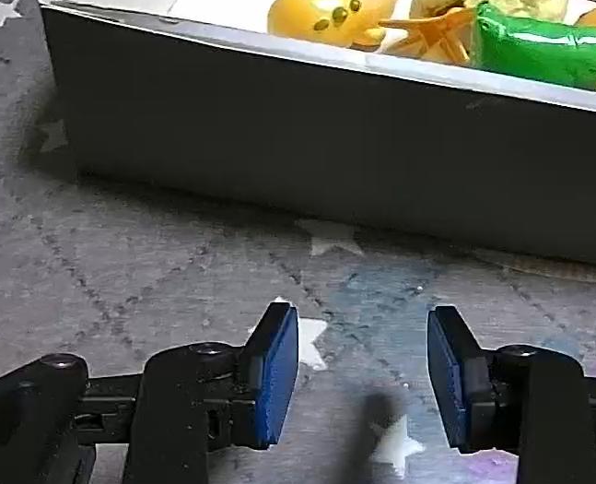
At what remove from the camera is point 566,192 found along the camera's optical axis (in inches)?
7.66

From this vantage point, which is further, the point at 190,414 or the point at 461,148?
the point at 461,148

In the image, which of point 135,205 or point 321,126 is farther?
point 135,205

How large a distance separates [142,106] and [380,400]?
0.365 ft

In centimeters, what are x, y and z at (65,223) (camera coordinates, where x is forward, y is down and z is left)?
(22.4, -0.5, 7.9)

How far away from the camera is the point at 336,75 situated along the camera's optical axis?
17.5 centimetres

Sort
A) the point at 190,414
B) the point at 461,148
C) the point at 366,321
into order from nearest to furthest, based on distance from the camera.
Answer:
the point at 190,414, the point at 461,148, the point at 366,321

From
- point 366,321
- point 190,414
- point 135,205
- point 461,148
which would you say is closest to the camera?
point 190,414

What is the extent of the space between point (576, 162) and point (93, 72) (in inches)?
5.68

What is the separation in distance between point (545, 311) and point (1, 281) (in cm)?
17.6

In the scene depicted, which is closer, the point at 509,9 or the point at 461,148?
the point at 461,148

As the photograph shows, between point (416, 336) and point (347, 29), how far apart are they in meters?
0.12

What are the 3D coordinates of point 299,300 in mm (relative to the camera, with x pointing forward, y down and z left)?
(211, 18, 0)

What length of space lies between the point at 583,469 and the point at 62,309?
0.17 metres

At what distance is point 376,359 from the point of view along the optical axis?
0.20 meters

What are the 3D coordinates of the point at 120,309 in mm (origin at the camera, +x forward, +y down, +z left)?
(206, 21, 55)

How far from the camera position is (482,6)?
0.631ft

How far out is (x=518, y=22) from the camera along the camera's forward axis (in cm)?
19.1

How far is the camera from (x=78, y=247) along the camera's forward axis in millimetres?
218

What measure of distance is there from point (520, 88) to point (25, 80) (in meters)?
0.20

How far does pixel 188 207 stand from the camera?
0.23m

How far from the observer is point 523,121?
175mm

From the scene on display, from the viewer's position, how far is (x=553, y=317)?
0.693 ft
